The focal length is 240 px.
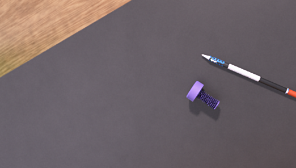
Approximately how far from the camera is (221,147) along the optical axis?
0.377m

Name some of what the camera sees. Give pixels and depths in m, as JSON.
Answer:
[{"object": "bolt", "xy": [201, 95], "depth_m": 0.353}, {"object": "pen", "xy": [252, 76], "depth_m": 0.334}]

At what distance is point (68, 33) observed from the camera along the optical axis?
1539 mm

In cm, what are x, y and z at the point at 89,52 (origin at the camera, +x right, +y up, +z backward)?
(-10.0, 5.5, -42.9)

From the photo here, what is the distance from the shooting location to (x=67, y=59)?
44.8 cm

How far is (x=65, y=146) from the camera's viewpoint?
491mm

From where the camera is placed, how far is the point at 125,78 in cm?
41.4

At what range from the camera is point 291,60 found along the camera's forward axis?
1.048ft

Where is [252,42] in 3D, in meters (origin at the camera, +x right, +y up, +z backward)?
(0.148, 0.059, -0.333)

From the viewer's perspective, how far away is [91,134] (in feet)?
1.516

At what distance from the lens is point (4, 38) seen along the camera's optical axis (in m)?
1.723
